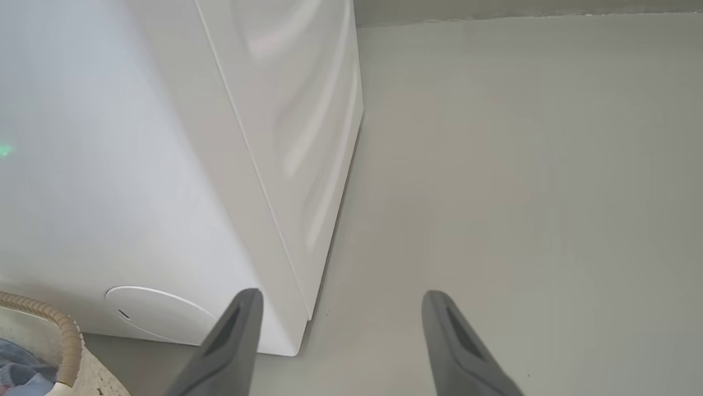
I'd like to know how much farther the point at <377, 72> is than the point at <256, 160> from where the camera is. Reply in plain English.
Answer: 0.530 metres, approximately.
So how far is the point at <468, 301> from the washing machine at pixel <91, 146>? Reply in plain English.
Answer: Looks like 0.361 metres.
Need the farther of the washing machine at pixel <91, 146> and the point at <603, 77> from the camera. Reply in plain English.
Answer: I think the point at <603, 77>.
How far does the point at <293, 189> lie from the point of view of this shot? Reply in plain English.
Answer: Somewhere near 0.338 metres.
Does the point at <418, 138> appear deeper in the image than the point at <319, 320>? Answer yes or no.
Answer: Yes.
How far into the scene is the point at <468, 301>, counting from the camera? Reply in plain English.
Answer: Depth: 0.422 metres.
